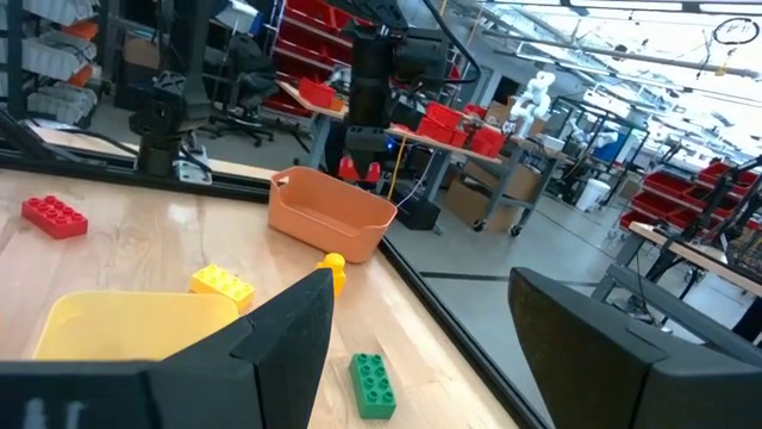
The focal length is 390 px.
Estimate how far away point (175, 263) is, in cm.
45.4
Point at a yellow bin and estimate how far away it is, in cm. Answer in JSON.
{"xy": [112, 325], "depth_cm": 30.3}
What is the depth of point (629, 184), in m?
5.14
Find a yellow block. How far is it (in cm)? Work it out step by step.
Location: (212, 280)
Edges: (193, 274), (251, 298)
Size in pixels = sqrt((251 - 193)^2 + (298 - 274)^2) = 63 px
True size ≈ 6.8 cm
Depth = focal length * true size / size in pixels = 390 * 6.8 / 63 = 42.1 cm
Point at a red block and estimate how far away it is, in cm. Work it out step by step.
Location: (45, 212)
Edges: (29, 200), (79, 234)
Size in pixels = sqrt((79 - 29)^2 + (234 - 200)^2) = 60 px
True size ≈ 6.8 cm
Depth = focal length * true size / size in pixels = 390 * 6.8 / 60 = 44.2 cm
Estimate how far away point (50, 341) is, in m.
0.26
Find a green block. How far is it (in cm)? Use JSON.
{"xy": [376, 404], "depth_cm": 35.0}
